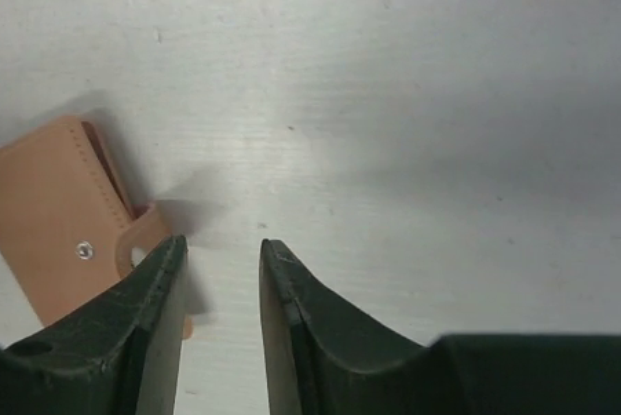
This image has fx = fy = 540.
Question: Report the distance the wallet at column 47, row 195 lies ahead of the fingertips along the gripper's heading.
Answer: 0.05 m.

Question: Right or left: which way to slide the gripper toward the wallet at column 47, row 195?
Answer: Left.

